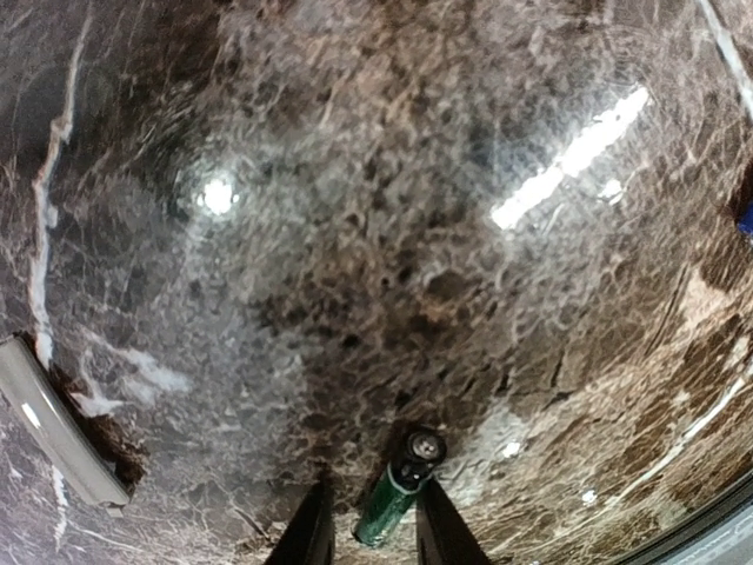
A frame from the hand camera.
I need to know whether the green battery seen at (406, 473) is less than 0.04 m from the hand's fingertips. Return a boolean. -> true
